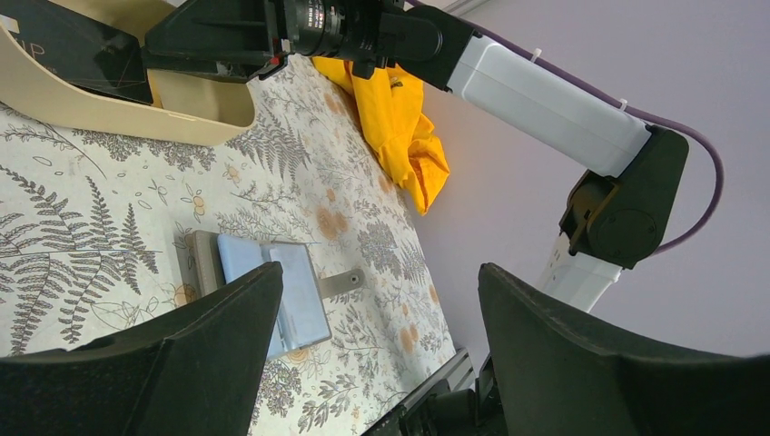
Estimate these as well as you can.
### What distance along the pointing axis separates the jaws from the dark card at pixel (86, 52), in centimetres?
15.5

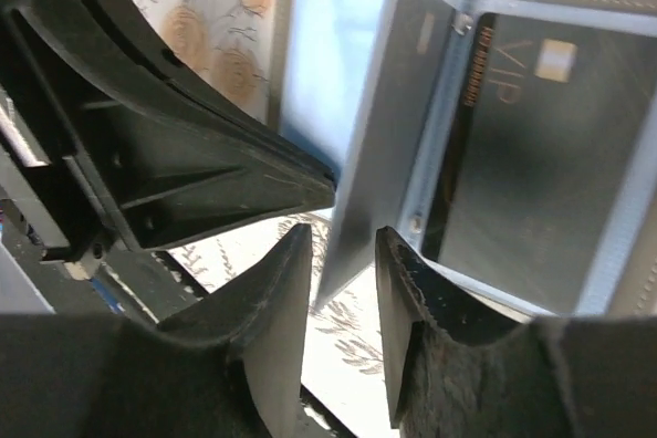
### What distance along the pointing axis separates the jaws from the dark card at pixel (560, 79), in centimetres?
2.9

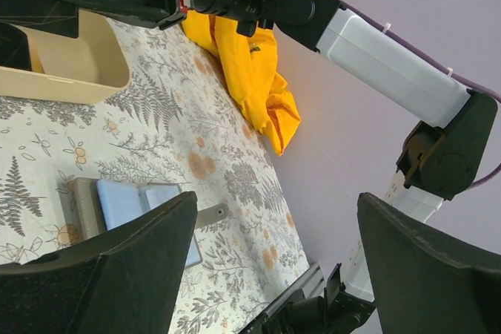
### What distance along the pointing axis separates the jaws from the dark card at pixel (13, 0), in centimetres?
14.8

